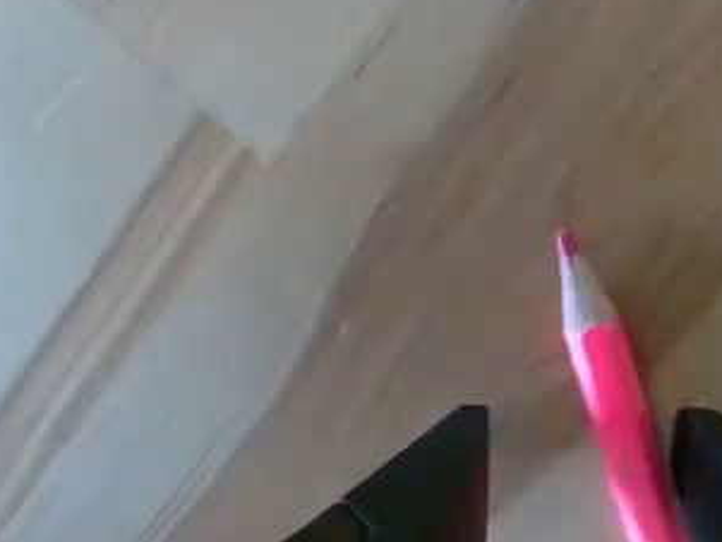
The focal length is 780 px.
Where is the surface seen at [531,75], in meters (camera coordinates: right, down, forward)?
(0.021, -0.024, 0.093)

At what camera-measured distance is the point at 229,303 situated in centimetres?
11.4

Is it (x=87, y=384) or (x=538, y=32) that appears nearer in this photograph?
(x=538, y=32)

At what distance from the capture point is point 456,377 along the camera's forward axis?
10.6cm

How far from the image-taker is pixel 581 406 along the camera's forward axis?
0.334 feet

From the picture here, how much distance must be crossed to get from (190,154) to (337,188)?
0.02 meters

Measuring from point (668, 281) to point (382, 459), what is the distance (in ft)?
0.16

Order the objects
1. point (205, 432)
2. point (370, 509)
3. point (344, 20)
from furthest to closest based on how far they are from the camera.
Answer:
point (205, 432), point (344, 20), point (370, 509)

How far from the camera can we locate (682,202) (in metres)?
0.09

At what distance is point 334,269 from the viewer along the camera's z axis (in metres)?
0.11

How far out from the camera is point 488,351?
0.10 meters

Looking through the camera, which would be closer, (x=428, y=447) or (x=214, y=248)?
(x=428, y=447)

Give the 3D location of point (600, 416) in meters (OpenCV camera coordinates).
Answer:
(0.031, 0.019, 0.097)

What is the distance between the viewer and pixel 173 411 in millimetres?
121

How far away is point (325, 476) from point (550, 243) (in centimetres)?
4.8

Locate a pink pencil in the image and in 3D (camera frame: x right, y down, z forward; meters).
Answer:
(624,437), at (0.034, 0.022, 0.097)

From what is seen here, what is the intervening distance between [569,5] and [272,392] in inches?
2.59

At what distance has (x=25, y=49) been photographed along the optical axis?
0.11 meters
